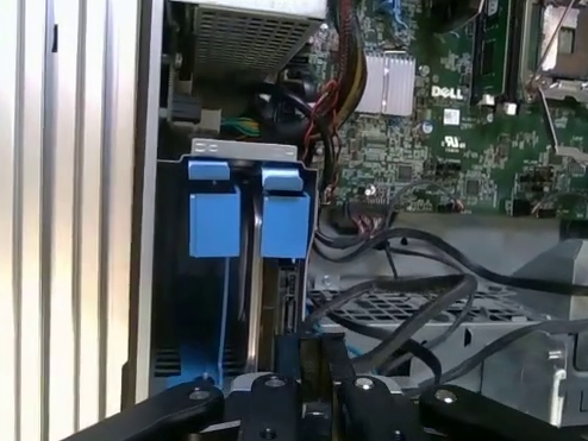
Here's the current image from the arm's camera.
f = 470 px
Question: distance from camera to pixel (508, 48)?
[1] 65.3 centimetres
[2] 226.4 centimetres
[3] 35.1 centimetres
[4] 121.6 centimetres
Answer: 3

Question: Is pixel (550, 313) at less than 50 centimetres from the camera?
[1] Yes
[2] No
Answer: 1

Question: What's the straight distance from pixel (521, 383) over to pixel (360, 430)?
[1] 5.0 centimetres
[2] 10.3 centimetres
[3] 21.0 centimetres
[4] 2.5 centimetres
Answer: 3

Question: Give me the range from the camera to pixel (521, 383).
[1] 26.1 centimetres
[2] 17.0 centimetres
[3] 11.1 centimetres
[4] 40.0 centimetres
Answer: 1

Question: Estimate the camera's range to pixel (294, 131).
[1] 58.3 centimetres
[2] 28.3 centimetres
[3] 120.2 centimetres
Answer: 2

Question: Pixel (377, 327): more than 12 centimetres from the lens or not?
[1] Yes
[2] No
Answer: 1

